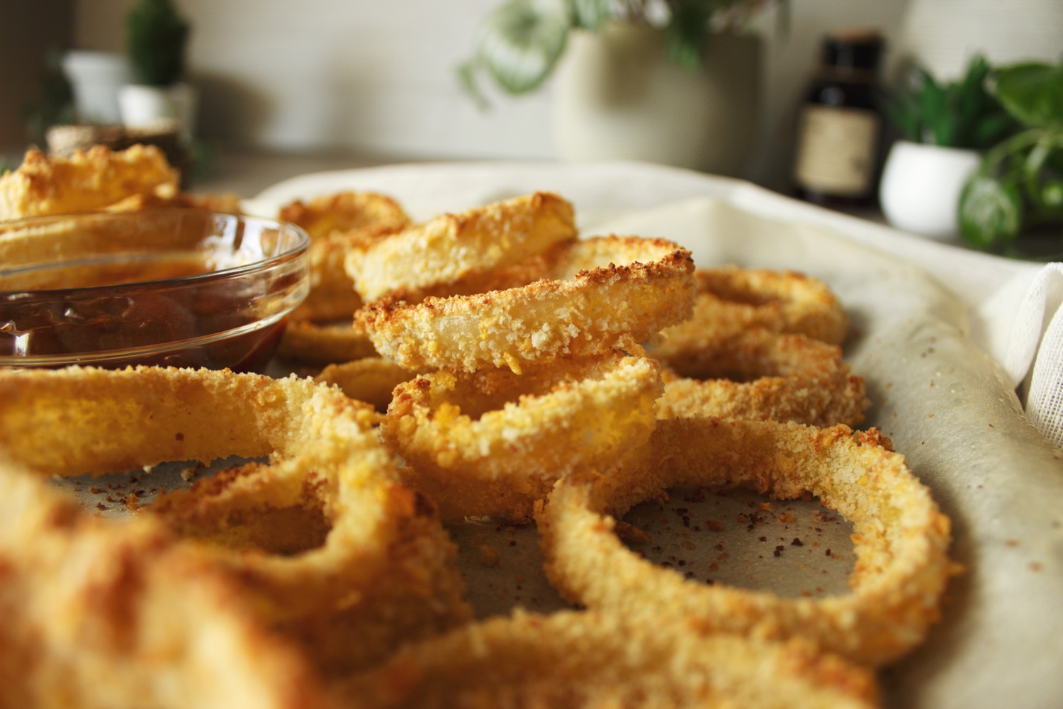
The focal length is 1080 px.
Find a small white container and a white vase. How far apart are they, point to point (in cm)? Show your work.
Small white container: pixel (925, 187), depth ≈ 69.0 cm
White vase: pixel (657, 100), depth ≈ 73.4 cm
Gap in the image plane ≈ 17.9 cm
Depth gap = 73.4 - 69.0 = 4.4 cm
Straight-line distance = √(gap in the image plane² + depth gap²) = √(17.9² + 4.4²) = 18.4 cm
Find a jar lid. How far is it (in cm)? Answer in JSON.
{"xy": [852, 49], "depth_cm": 72.0}
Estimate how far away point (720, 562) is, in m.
0.394
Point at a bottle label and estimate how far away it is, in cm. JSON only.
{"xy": [837, 150], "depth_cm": 74.7}
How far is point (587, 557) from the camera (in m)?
0.365
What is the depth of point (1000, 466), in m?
0.393
